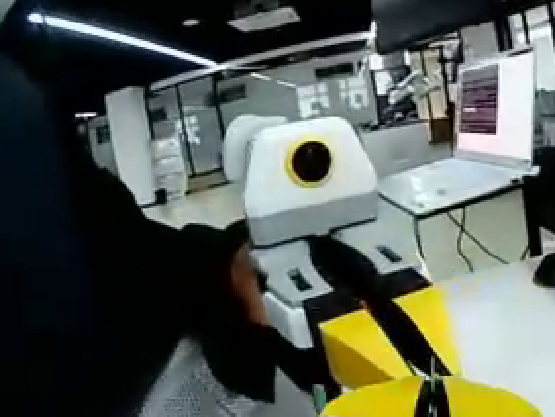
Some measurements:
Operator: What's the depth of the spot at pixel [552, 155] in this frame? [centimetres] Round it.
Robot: 221 cm
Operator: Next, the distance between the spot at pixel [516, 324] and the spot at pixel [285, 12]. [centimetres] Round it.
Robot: 466 cm
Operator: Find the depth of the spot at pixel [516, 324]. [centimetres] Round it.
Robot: 43 cm
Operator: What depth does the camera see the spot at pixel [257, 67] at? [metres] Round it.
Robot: 5.11 m
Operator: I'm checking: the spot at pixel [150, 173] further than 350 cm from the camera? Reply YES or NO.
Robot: YES
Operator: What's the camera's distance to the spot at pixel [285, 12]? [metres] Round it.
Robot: 4.43 m
